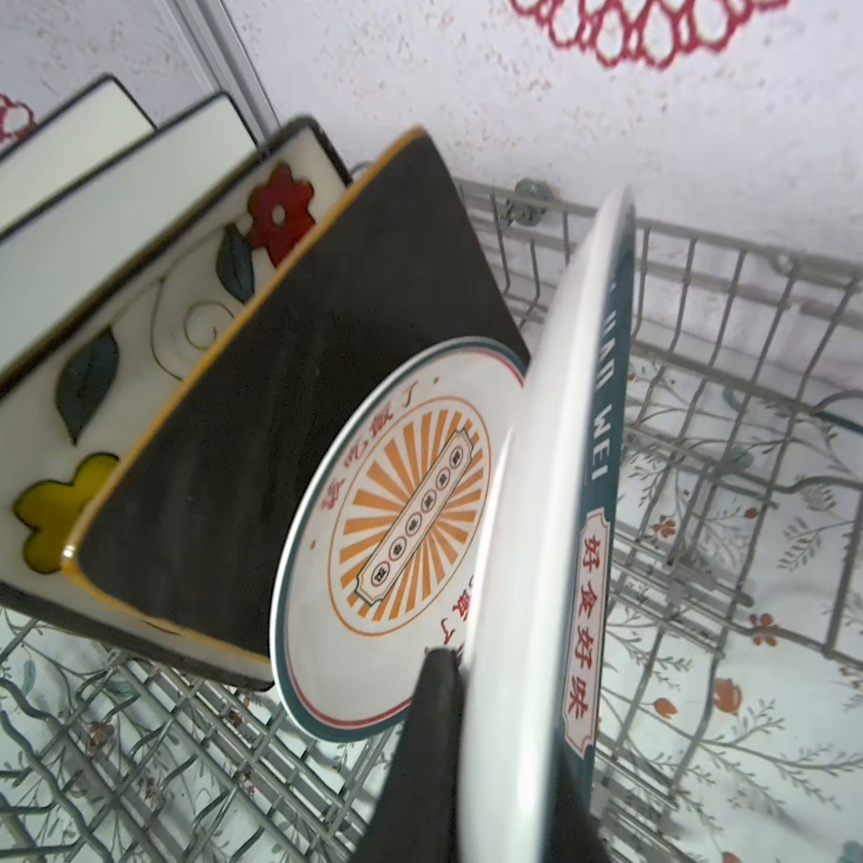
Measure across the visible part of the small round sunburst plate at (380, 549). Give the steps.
True size ≈ 15.9 cm
Edges: (340, 740), (430, 348)
Size in pixels = √((430 - 340)² + (740 - 348)²) = 402 px
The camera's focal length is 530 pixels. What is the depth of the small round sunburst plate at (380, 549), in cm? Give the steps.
Depth = focal length × true size / size in pixels = 530 × 15.9 / 402 = 21.0 cm
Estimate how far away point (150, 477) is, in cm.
16.5
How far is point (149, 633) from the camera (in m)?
0.234
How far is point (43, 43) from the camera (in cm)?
39.7
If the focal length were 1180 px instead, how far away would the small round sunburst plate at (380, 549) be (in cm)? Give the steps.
Depth = focal length × true size / size in pixels = 1180 × 15.9 / 402 = 46.7 cm
